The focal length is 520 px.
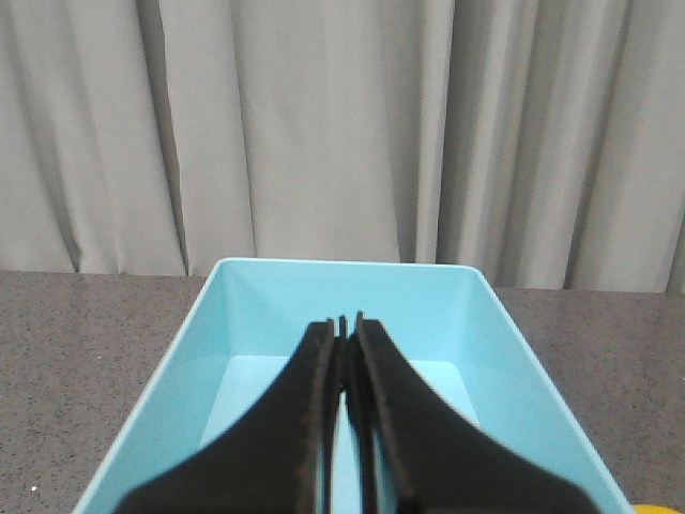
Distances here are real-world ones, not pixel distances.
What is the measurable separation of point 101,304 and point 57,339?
0.251ft

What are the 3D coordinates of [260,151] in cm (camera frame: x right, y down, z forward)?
(-10.0, -9.8, 63.3)

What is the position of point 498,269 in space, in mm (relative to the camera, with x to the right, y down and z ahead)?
(215, 50, 729)

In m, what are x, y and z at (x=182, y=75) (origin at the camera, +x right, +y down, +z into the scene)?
(-0.176, -0.172, 0.576)

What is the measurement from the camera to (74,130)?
2.020 ft

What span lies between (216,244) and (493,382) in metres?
0.385

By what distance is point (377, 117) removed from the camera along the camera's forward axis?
0.605 meters

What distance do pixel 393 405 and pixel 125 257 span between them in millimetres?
651

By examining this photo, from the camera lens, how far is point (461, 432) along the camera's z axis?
0.239 ft

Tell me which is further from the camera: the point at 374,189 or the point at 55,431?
the point at 374,189

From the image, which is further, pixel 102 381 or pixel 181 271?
pixel 181 271

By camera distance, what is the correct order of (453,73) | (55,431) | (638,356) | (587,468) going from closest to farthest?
(587,468) → (55,431) → (638,356) → (453,73)

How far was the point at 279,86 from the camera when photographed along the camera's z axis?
23.80 inches

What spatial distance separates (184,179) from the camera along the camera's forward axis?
2.039 feet

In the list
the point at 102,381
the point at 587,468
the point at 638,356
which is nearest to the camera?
the point at 587,468

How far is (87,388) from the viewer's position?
1.513 ft

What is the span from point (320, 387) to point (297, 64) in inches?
21.74

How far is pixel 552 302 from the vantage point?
65.6cm

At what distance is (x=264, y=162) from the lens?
2.091ft

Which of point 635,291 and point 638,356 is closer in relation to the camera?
point 638,356

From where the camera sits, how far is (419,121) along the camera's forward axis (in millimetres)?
629

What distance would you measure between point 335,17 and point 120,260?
397 millimetres

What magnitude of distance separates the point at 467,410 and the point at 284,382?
392 mm
